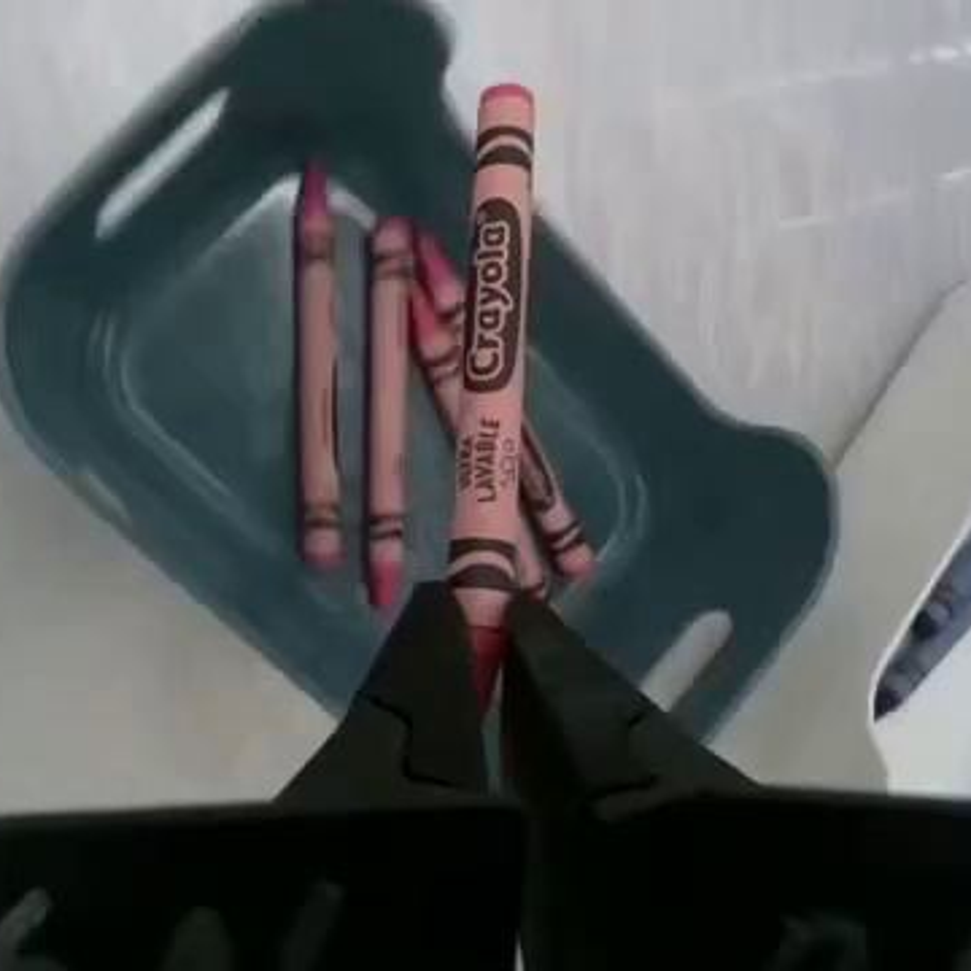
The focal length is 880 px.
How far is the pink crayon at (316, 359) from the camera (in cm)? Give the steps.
True size ≈ 9.2 cm
Opposite edges: (311, 163), (322, 564)
Apparent size = √((322 - 311)² + (564 - 163)²) = 401 px
Distance = focal length · true size / apparent size = 880 · 9.2 / 401 = 20.2 cm
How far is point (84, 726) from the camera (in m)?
0.20
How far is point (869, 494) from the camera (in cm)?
22.7
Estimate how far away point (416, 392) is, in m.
0.21
